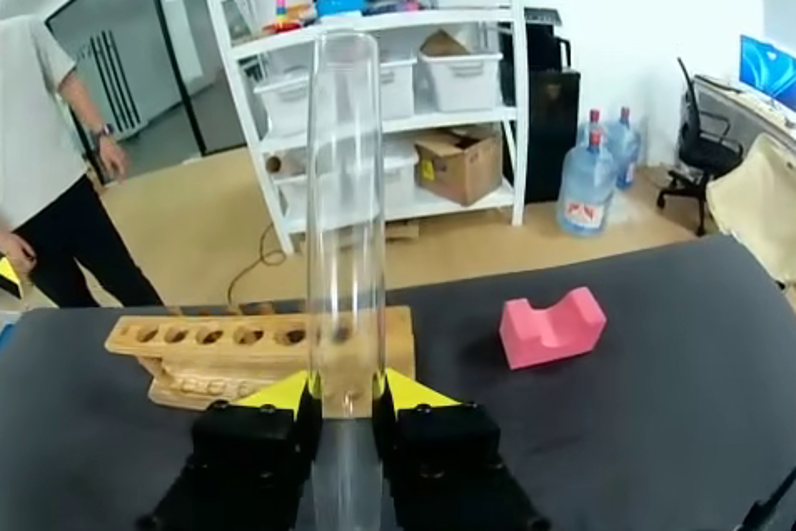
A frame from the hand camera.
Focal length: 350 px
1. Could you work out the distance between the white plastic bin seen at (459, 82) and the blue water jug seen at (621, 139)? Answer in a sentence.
That's roughly 43.2in.
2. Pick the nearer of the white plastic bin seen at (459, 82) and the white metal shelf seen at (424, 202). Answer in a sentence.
It's the white plastic bin.
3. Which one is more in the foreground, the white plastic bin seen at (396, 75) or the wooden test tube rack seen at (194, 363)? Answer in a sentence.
Pretty sure it's the wooden test tube rack.
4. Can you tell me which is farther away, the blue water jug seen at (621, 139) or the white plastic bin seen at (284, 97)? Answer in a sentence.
That would be the blue water jug.
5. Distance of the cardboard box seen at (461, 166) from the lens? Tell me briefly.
Estimated at 55.1in.
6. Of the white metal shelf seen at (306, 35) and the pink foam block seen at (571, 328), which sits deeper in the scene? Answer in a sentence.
The white metal shelf is further away.
